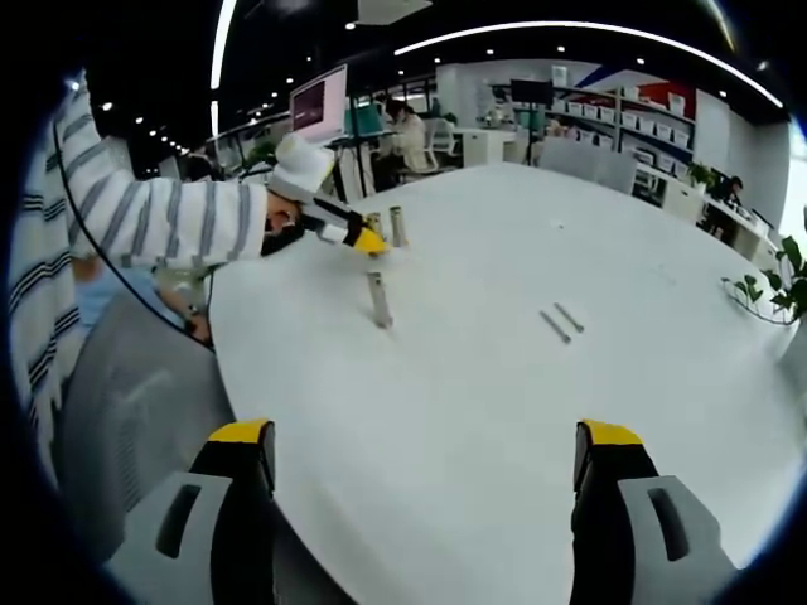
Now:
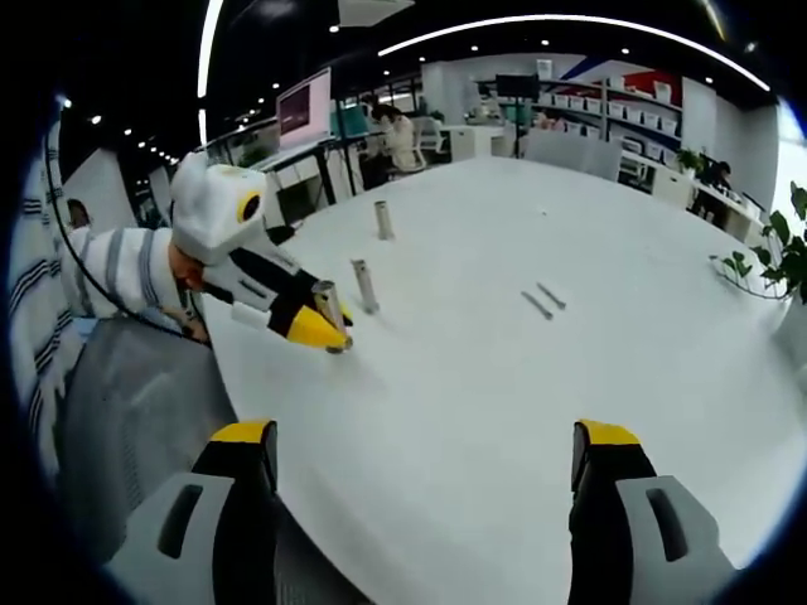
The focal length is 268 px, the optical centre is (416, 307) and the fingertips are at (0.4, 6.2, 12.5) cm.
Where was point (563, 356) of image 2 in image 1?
[577, 380]
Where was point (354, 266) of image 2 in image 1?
[369, 278]
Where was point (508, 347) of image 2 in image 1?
[523, 369]
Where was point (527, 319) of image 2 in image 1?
[542, 339]
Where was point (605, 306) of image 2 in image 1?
[620, 328]
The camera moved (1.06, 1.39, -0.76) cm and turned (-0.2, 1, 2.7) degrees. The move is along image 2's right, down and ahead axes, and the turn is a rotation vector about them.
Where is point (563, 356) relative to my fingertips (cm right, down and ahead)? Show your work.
In image 1: (577, 380)
Lens distortion: too large to triangulate
Depth ≈ 22.2 cm
Right of the camera ≈ 13.7 cm
Down from the camera ≈ 4.6 cm
From the fingertips = (right, down, depth) - fingertips = (13.7, 4.6, 22.2) - (0.4, 6.2, 12.5) = (13.3, -1.6, 9.7) cm
Between the fingers? no
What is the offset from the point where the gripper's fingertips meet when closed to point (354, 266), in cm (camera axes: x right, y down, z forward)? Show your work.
In image 1: (369, 278)
Lens distortion: too large to triangulate
Depth ≈ 26.2 cm
Right of the camera ≈ -6.2 cm
Down from the camera ≈ -4.1 cm
From the fingertips = (right, down, depth) - fingertips = (-6.2, -4.1, 26.2) - (0.4, 6.2, 12.5) = (-6.6, -10.3, 13.7) cm
Between the fingers? no
